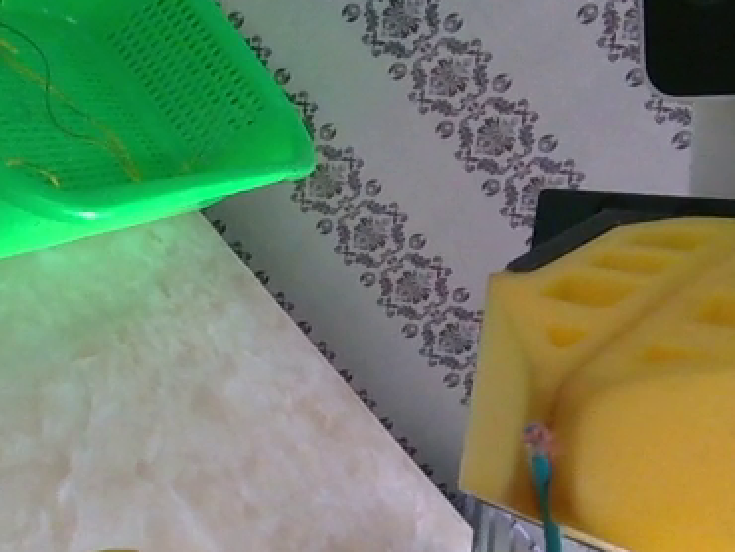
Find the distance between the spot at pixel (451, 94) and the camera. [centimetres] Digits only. 63.3
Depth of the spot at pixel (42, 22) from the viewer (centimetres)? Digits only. 57.9
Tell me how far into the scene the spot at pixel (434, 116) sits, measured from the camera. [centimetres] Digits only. 64.0
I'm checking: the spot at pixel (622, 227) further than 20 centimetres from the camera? no
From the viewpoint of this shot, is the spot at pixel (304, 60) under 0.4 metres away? no
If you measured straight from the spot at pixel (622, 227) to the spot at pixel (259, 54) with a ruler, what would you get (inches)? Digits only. 22.3
